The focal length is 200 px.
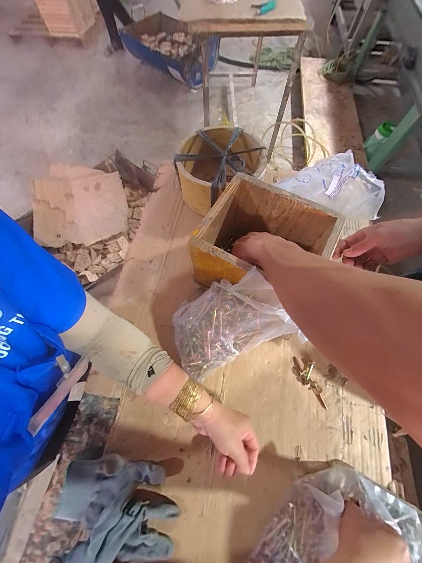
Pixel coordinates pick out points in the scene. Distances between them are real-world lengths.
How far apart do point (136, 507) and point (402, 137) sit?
8.092ft

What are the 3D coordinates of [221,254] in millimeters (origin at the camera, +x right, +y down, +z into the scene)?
(16, -43, 306)

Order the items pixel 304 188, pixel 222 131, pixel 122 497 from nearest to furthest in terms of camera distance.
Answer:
pixel 122 497 → pixel 304 188 → pixel 222 131

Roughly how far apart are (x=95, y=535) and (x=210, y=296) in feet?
1.25

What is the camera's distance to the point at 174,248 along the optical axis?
0.51 m

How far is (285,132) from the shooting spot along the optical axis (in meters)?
1.91

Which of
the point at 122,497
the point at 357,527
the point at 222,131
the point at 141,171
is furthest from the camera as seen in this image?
the point at 141,171

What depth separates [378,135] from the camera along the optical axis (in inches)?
69.90

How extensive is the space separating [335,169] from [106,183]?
143.9 cm

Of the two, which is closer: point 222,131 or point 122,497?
point 122,497

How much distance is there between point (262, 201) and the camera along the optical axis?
0.39 m

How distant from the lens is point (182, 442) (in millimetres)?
360

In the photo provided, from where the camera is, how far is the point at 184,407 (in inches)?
11.43

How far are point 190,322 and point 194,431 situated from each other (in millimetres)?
204

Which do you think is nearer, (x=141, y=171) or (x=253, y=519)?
(x=253, y=519)

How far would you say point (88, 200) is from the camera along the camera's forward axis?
1348 mm

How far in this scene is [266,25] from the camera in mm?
1009

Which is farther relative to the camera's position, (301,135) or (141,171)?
(301,135)

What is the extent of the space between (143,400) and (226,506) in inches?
8.74

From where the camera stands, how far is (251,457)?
0.32 meters

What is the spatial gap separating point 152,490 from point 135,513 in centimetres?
3.6

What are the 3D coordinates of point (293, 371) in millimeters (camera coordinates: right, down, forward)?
(170, 186, 408)

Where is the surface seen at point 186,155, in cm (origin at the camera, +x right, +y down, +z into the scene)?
(-6.1, -31.0, 48.5)
